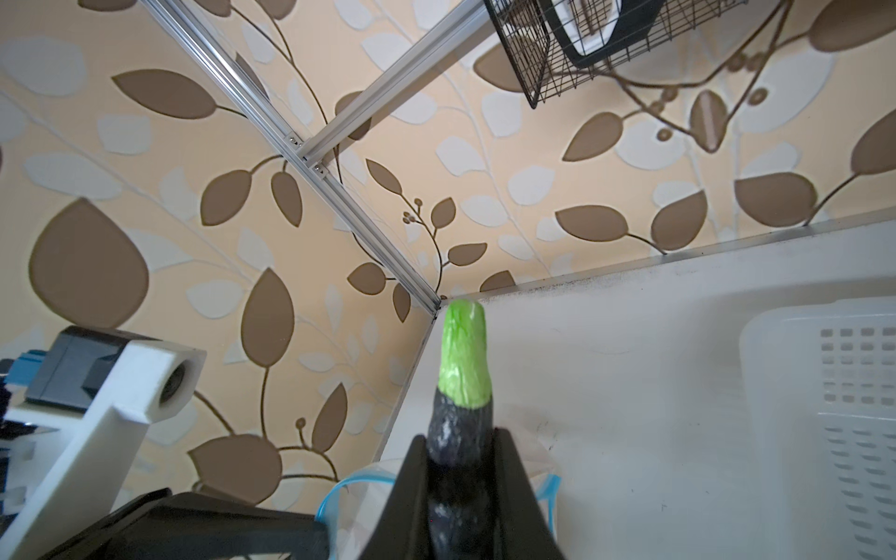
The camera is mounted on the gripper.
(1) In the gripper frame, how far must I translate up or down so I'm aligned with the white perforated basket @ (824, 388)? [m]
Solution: Down by 0.12 m.
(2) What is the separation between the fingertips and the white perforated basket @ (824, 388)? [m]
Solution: 0.37 m.
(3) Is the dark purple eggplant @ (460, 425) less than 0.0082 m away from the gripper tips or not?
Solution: No.
